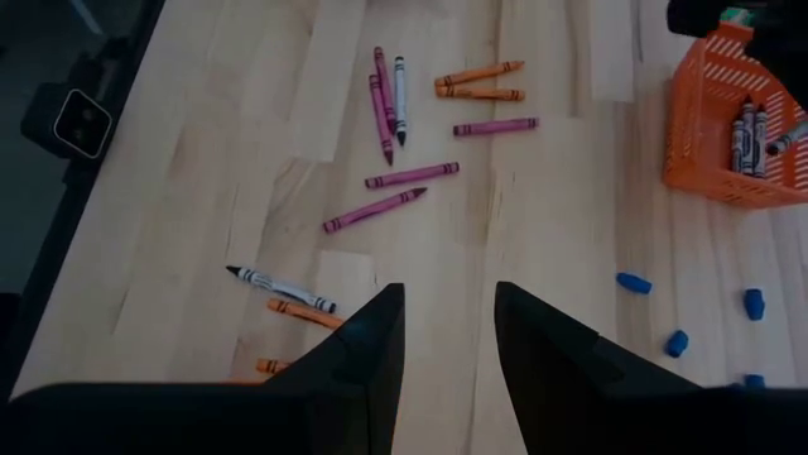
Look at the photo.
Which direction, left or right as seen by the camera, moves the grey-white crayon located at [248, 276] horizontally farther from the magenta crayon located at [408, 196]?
left
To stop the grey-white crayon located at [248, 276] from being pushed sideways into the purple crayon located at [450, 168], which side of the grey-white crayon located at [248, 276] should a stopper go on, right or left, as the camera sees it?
right
